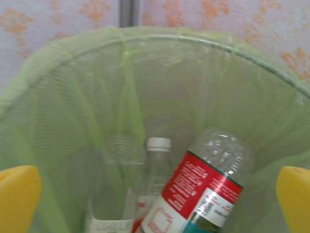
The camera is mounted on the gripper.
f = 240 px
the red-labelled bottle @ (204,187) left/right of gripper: Right.
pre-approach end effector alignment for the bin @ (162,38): 0.1 in right, then 0.6 in up.
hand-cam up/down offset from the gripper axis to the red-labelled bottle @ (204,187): 4.3 in down.
